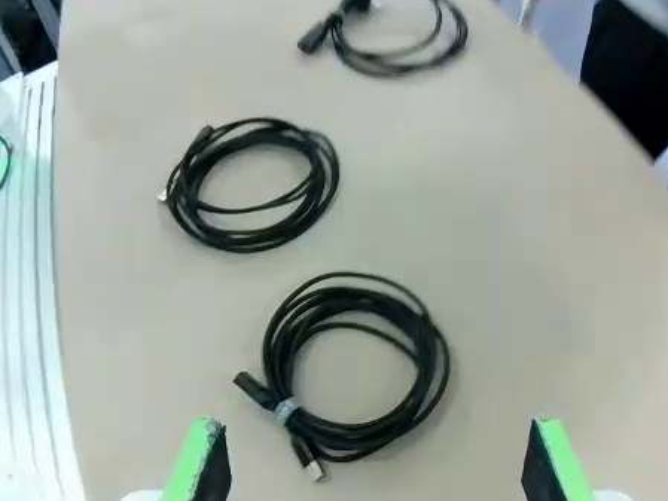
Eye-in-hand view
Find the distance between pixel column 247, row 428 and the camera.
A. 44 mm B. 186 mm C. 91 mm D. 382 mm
D. 382 mm

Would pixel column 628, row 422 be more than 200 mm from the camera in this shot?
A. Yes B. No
A. Yes

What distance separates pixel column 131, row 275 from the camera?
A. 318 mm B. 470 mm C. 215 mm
B. 470 mm

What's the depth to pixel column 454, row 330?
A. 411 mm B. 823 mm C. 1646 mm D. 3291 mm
A. 411 mm

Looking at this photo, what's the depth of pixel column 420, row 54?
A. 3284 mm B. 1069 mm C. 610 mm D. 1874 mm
C. 610 mm

